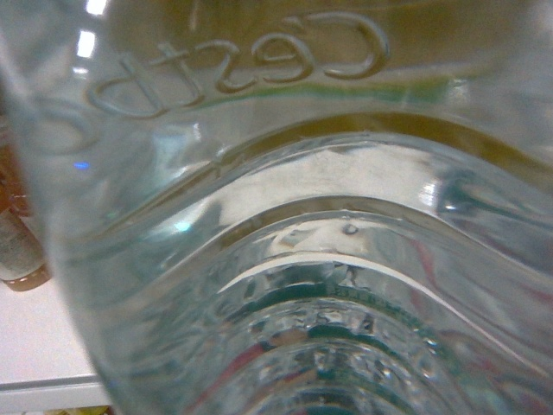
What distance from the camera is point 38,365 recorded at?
1.122 ft

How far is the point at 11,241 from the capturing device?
15.21 inches

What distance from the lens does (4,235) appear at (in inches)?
14.91

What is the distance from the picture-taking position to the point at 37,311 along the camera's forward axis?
0.399 m

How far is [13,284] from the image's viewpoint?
40.7 centimetres

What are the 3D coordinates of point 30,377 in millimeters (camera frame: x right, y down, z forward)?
(-245, 159, 334)

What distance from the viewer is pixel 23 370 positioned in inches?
13.36

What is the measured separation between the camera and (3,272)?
0.394 meters

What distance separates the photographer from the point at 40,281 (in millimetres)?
424
